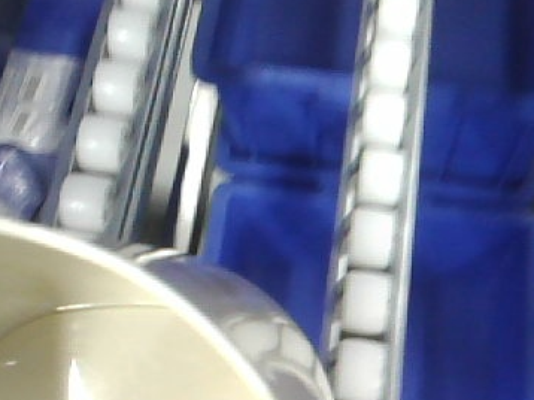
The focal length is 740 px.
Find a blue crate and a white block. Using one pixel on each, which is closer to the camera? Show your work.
Blue crate: at (475, 364), depth ≈ 85.7 cm
White block: at (363, 357), depth ≈ 35.9 cm
Comparison: 35.9 < 85.7
Answer: white block
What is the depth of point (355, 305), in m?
0.368
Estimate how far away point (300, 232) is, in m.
0.860
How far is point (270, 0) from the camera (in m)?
0.843
